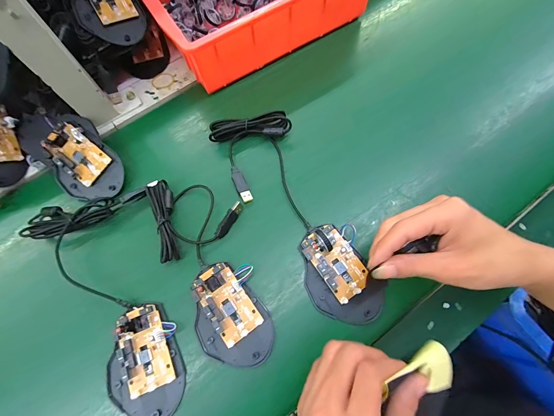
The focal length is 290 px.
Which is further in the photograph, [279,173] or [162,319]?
[279,173]

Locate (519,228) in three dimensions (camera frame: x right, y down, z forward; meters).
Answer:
(0.275, 0.023, 0.327)

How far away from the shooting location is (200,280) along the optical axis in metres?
0.310

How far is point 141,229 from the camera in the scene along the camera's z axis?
36.9 cm

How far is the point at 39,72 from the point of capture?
29.6 centimetres

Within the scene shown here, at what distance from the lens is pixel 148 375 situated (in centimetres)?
28.4

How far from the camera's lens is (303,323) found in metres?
0.303

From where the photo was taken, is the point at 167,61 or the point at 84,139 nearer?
the point at 84,139

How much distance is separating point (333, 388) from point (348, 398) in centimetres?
1.3

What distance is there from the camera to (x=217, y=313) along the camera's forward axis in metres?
0.297

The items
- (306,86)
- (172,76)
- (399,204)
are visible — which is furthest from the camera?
(306,86)

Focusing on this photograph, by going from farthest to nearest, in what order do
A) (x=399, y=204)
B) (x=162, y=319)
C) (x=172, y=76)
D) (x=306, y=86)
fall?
1. (x=306, y=86)
2. (x=172, y=76)
3. (x=399, y=204)
4. (x=162, y=319)

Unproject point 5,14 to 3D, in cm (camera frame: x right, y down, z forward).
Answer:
(-23.0, -16.4, 24.5)

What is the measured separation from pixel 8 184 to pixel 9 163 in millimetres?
25

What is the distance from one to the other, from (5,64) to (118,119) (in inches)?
4.63

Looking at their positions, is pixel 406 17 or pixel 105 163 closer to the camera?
pixel 105 163

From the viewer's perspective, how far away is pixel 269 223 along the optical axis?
1.130ft

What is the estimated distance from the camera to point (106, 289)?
319mm

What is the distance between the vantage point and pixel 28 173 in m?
0.367

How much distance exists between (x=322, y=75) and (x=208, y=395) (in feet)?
1.551

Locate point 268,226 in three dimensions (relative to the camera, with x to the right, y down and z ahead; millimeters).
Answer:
(-11, 22, 343)

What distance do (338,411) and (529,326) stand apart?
31.5 centimetres

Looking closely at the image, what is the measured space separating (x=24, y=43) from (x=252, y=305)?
33.2cm
